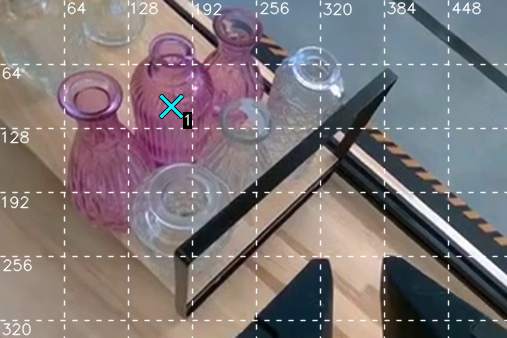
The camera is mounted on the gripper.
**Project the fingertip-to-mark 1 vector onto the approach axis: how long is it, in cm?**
24.8 centimeters.

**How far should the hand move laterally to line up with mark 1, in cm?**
Left 11.1 centimeters.

